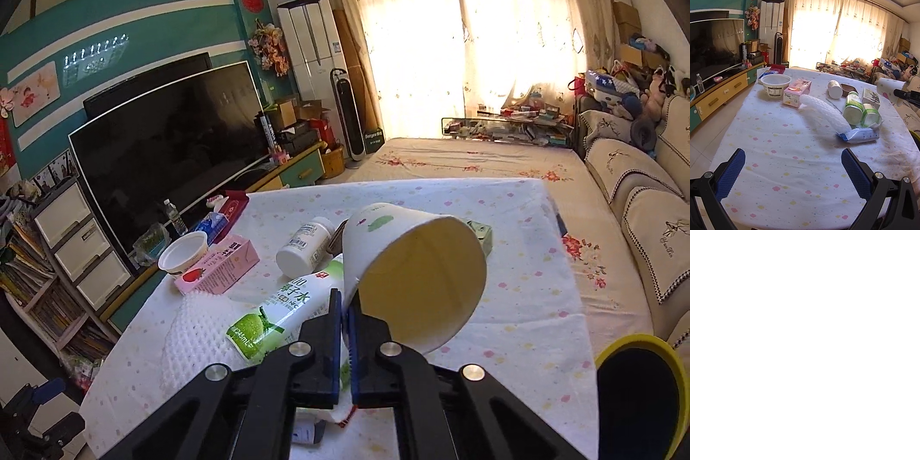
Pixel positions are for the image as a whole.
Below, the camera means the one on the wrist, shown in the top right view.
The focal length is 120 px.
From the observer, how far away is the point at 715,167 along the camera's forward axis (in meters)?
0.155

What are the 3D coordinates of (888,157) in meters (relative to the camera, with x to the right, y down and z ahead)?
(0.216, 0.105, 0.229)

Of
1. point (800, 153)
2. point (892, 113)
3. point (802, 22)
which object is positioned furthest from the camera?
point (802, 22)

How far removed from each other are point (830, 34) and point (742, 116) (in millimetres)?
2895

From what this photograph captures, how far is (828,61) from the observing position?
2.702 m

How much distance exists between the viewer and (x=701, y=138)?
0.912m

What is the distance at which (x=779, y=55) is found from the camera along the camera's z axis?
226.5cm

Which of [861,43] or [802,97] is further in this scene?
[861,43]

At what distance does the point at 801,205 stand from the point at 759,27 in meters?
2.801

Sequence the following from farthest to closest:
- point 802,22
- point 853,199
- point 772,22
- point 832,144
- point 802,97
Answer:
point 802,22, point 772,22, point 802,97, point 832,144, point 853,199

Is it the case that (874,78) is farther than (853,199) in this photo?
Yes

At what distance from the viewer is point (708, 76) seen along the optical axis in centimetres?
113.0

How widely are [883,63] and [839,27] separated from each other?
1.296 m

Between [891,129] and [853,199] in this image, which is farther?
[891,129]

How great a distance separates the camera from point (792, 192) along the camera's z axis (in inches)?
6.05

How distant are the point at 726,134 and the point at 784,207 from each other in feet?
0.645

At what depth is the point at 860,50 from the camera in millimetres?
2337

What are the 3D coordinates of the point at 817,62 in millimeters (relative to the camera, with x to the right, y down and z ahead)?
(342, -1322, 2745)

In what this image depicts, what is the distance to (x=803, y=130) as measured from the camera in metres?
0.264

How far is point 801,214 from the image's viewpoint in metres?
0.127

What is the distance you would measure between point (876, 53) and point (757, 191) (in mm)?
3268

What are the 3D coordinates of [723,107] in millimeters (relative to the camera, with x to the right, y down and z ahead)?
(-1115, -112, 1353)

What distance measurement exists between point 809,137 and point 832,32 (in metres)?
2.901
